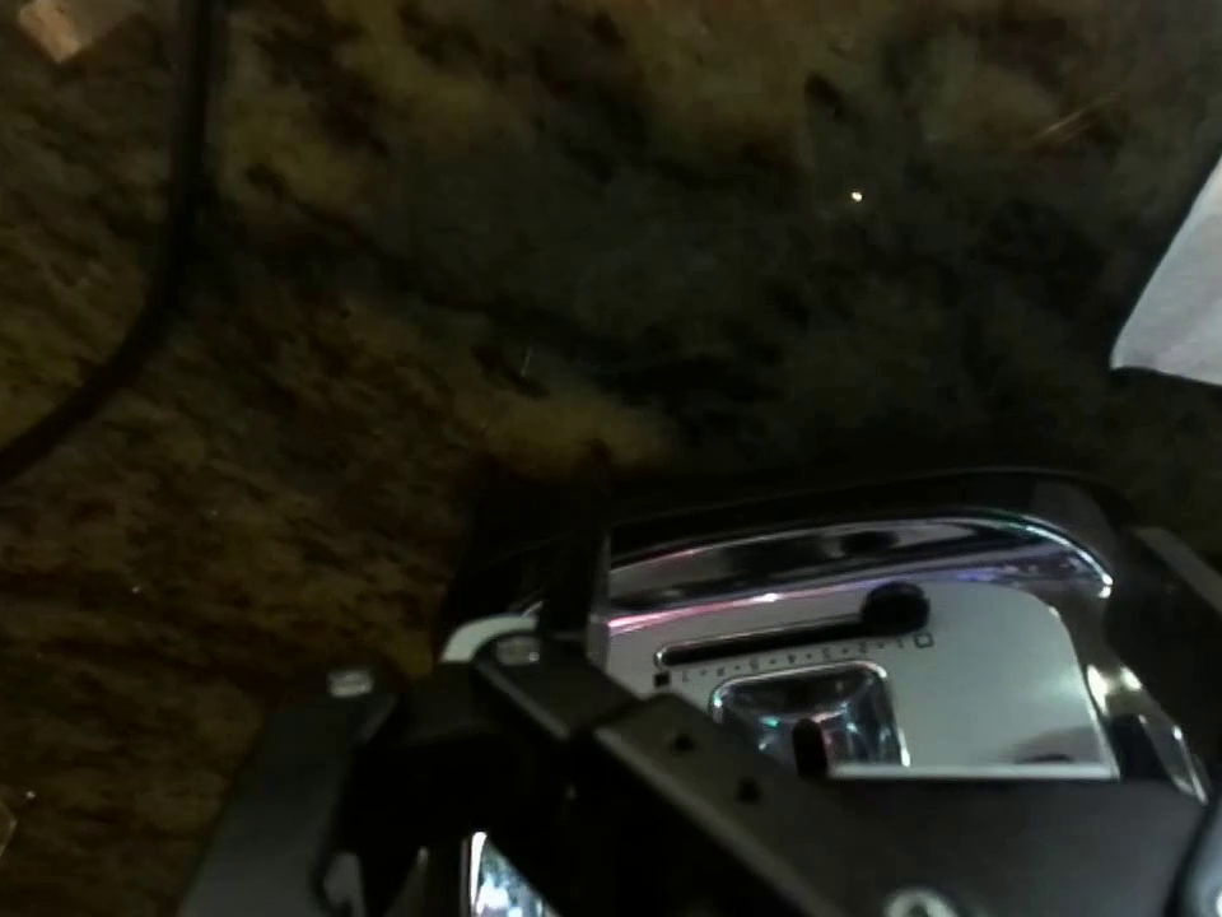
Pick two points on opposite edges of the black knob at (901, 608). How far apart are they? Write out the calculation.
Physical size ~ 1.3 cm
Edge pixels: (861, 608), (928, 608)
Size in pixels = 928 - 861 = 67 px
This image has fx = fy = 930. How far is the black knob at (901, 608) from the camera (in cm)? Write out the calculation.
Depth = focal length * physical size / size in pixels = 930 * 1.3 / 67 = 18.0 cm
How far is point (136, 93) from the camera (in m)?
0.17
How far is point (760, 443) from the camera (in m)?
0.23
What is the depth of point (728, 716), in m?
0.18
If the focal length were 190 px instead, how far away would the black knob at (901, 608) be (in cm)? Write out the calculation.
Depth = focal length * physical size / size in pixels = 190 * 1.3 / 67 = 3.7 cm
